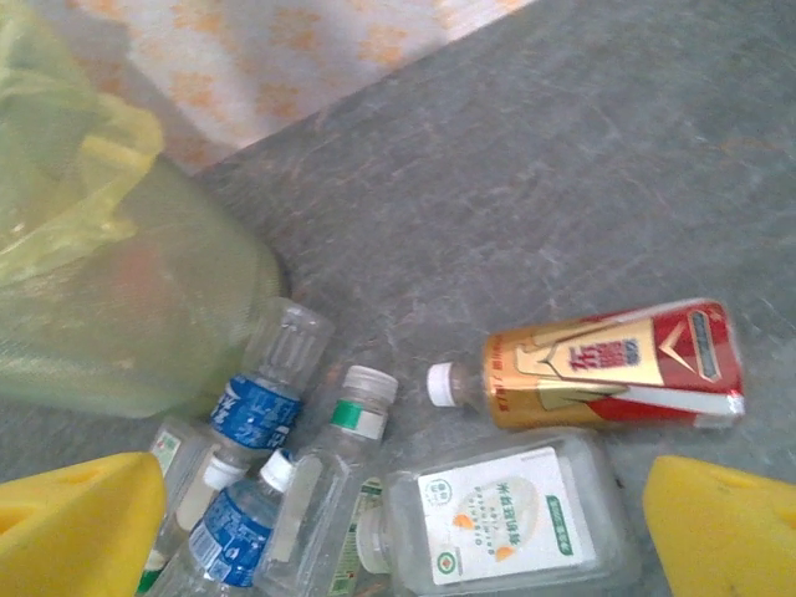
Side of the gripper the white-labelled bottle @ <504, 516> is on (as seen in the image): right
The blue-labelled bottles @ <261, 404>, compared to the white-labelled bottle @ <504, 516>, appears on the left side in the image.
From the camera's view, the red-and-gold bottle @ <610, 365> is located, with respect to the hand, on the right.
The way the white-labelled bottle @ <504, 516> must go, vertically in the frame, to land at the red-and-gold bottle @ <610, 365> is up.
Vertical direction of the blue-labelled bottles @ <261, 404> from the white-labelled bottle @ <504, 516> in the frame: up
